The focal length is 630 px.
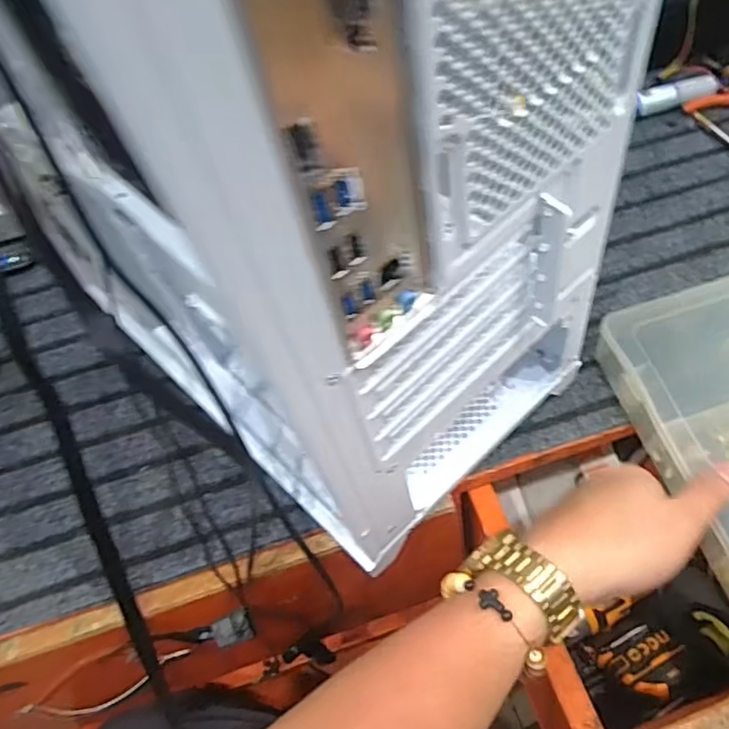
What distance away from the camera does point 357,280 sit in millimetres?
217

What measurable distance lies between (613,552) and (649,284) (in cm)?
27.7

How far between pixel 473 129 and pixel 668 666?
17.82 inches

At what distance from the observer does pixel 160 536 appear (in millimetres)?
454

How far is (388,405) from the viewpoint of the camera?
0.916 feet

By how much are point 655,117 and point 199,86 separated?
0.60 meters

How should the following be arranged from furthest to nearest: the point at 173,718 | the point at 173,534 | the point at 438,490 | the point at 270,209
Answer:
the point at 173,718 → the point at 173,534 → the point at 438,490 → the point at 270,209

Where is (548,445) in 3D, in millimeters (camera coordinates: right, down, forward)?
(135, 59, 437)

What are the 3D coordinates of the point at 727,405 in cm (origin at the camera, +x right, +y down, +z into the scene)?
(26.7, 2.9, 42.8)

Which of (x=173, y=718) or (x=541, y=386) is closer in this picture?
(x=541, y=386)

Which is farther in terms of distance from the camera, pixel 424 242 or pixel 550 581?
pixel 550 581

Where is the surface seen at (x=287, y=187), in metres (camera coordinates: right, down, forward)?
(-0.019, -0.045, 0.173)

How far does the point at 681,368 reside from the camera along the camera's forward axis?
0.46m

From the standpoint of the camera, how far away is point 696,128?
0.60 m

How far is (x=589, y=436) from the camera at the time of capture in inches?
17.35

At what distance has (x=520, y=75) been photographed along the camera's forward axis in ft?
0.69

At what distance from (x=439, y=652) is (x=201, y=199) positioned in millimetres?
239

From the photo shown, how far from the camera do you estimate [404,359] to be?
265mm

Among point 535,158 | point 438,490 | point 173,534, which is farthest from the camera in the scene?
point 173,534

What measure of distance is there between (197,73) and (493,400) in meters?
0.33

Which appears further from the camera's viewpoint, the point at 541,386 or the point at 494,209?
the point at 541,386

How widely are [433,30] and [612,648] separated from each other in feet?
1.57

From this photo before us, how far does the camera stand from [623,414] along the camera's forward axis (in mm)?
441
